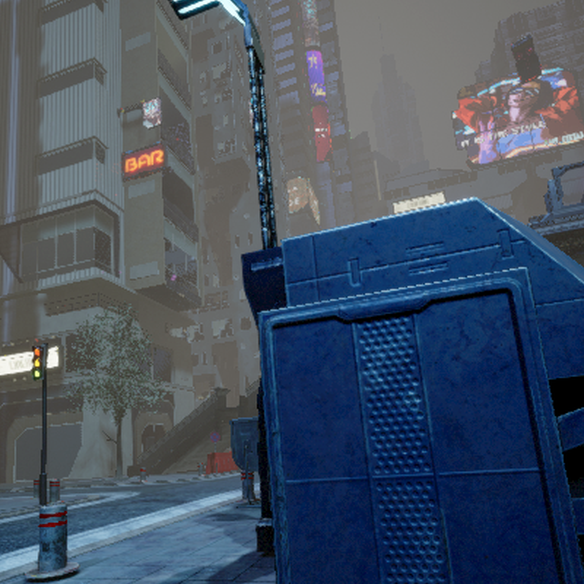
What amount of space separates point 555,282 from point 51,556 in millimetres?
4314

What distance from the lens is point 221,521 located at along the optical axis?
20.5ft

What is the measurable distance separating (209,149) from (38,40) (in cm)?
2101

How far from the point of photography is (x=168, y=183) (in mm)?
34970

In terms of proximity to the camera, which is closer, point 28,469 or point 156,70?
point 28,469

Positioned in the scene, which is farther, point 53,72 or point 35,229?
point 53,72

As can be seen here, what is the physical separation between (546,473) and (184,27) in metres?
49.5

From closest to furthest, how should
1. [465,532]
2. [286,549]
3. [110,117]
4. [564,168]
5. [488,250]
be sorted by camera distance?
[465,532] → [286,549] → [488,250] → [564,168] → [110,117]

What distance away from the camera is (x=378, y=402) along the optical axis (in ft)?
6.62

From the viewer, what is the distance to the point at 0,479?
26433mm

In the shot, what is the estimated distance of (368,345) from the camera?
2.10 meters

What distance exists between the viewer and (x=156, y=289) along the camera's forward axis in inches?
1240

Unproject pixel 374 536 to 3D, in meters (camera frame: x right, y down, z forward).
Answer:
(0.34, 1.03, 1.86)

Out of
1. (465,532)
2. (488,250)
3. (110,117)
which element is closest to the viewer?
(465,532)

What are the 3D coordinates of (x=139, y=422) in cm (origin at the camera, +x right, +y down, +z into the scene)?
(-1015, 870, 2941)

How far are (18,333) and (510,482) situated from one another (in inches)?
1304

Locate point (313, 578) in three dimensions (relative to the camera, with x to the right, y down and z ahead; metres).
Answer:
(0.09, 1.24, 1.86)

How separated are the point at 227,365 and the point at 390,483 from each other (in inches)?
1978

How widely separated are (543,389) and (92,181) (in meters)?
32.8

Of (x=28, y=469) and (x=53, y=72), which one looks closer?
(x=28, y=469)

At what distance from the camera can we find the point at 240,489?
37.0ft

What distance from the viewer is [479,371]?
1951 mm

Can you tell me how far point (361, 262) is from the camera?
2.24m
